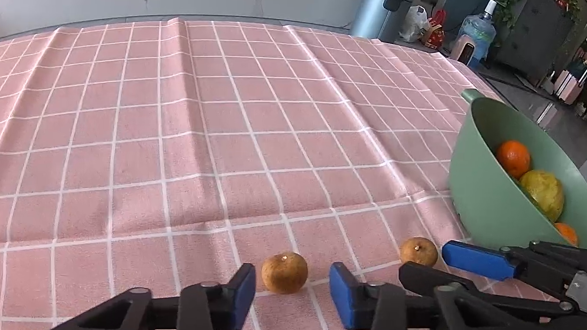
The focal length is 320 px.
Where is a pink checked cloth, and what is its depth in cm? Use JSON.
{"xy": [160, 156], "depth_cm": 22.5}
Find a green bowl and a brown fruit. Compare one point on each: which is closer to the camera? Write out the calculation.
Green bowl: pixel (497, 213), depth ≈ 20.5 cm
Brown fruit: pixel (285, 271), depth ≈ 17.1 cm
Compare the depths: 17.1 < 20.5
Answer: brown fruit
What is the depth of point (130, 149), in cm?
22.2
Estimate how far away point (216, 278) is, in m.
0.18
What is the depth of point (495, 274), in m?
0.17
